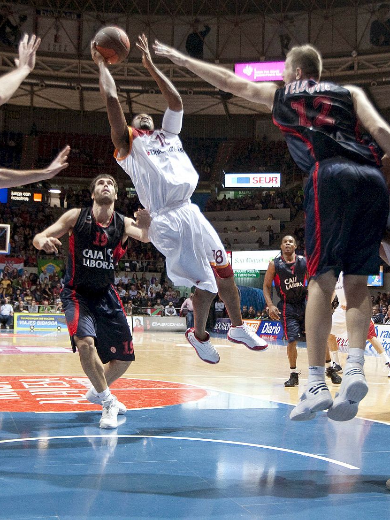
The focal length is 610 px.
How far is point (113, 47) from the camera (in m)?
4.92
